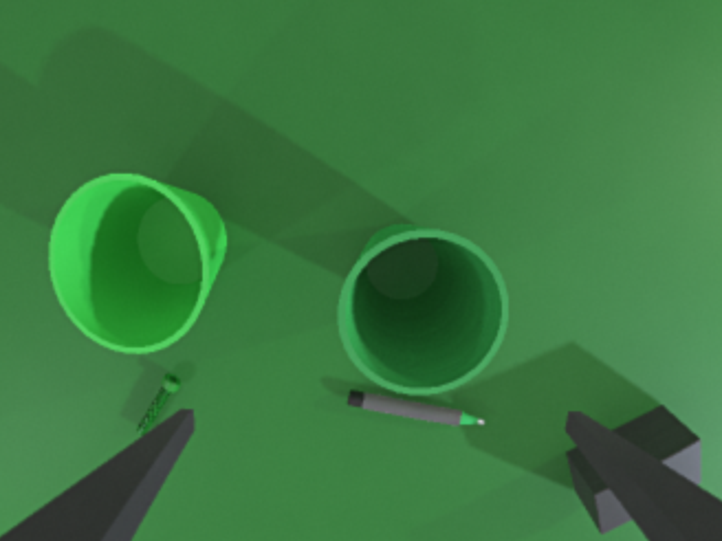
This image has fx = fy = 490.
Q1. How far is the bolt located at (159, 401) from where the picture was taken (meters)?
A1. I'd estimate 0.301 meters.

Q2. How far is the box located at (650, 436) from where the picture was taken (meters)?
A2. I'd estimate 0.292 meters.

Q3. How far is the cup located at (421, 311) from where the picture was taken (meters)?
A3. I'd estimate 0.271 meters.

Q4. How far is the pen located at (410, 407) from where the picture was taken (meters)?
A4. I'd estimate 0.303 meters.

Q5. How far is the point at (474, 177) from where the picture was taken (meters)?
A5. I'd estimate 0.282 meters.

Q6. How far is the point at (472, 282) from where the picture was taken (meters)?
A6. I'd estimate 0.226 meters.

